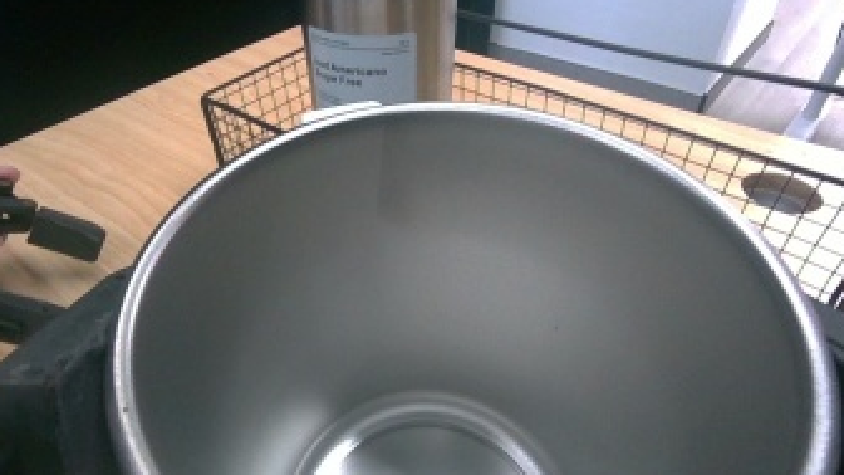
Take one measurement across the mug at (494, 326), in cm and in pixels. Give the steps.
Real size ≈ 8.5 cm
Opposite edges: (116, 326), (817, 326)
Size in pixels = 817 - 116 = 701 px
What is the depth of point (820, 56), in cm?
197.1
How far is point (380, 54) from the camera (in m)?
0.282
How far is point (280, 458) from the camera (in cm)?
10.2
